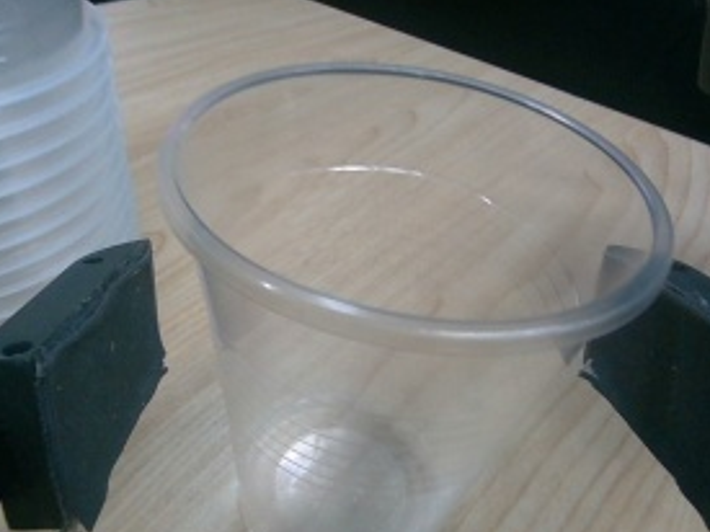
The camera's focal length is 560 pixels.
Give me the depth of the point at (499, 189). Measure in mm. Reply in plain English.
Somewhere near 107 mm.

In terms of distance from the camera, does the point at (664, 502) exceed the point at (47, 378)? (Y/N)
Y

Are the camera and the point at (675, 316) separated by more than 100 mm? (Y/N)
N

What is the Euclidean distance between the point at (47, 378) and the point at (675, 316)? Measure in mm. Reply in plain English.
About 82 mm.

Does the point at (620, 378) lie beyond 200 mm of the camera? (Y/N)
N

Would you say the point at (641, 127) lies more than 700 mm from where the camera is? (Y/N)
N

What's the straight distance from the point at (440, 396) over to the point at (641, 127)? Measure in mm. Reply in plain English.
I get 330 mm.

